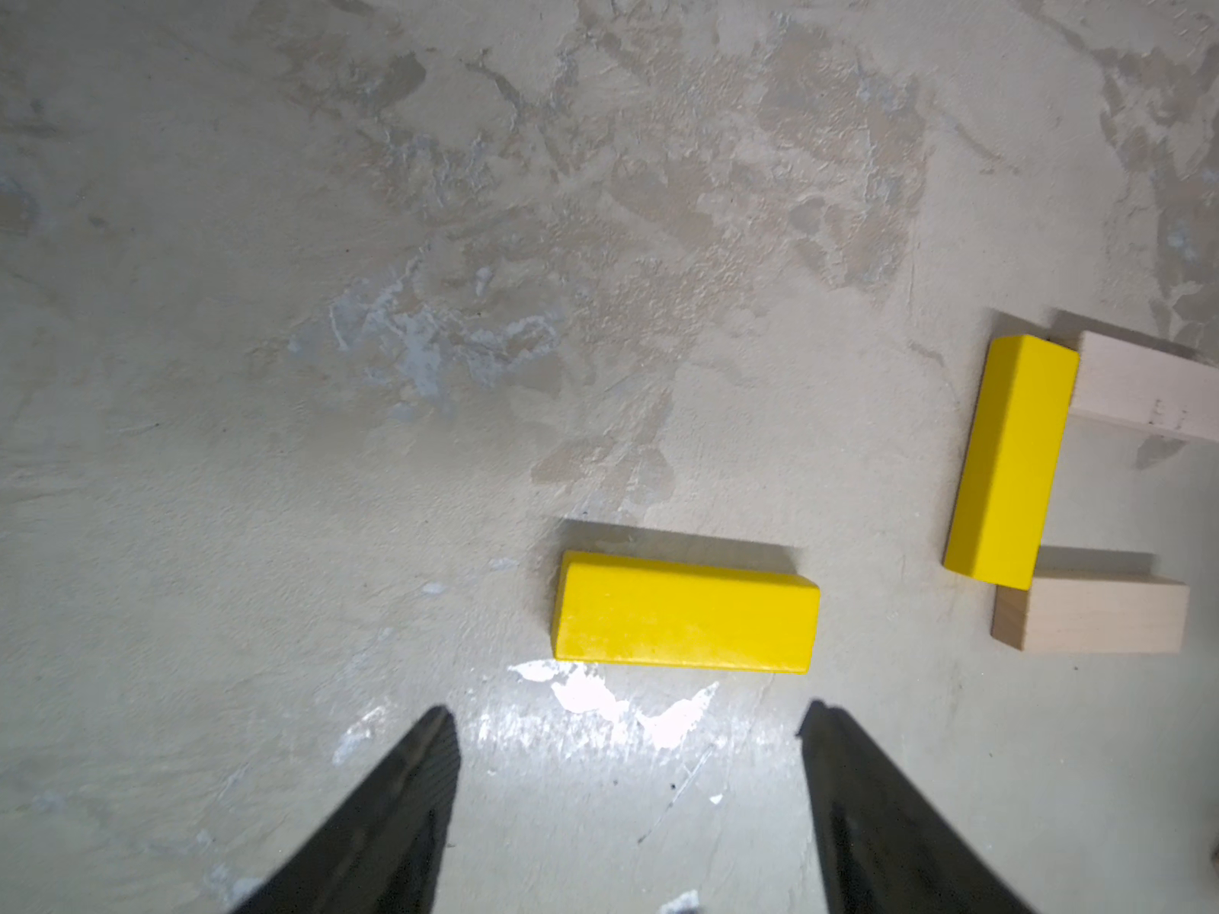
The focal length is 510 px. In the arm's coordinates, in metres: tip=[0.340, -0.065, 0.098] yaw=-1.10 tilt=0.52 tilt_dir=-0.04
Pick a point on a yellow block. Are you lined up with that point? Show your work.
Yellow block: pixel (658, 614)
Where the gripper would land: (588, 610)
Offset right in the picture ≈ 0.023 m
Offset up in the picture ≈ -0.003 m
Picture right, in the arm's axes = (cos(yaw), sin(yaw)) = (cos(-1.10), sin(-1.10)) = (0.454, -0.891)
Picture up, in the arm's axes = (-sin(yaw), cos(yaw)) = (0.891, 0.454)
Move = offset right × picture right + offset up × picture up = 0.023 × (0.454, -0.891) + (-0.003) × (0.891, 0.454) = (0.008, -0.022) m
Goal = tip + move = (0.340, -0.065) + (0.008, -0.022) = (0.348, -0.087) m
Distance to move = √(0.008² + (-0.022)²) = 0.023 m
Lined up (within 0.02 m)? 0.023 ≥ 0.02, so no
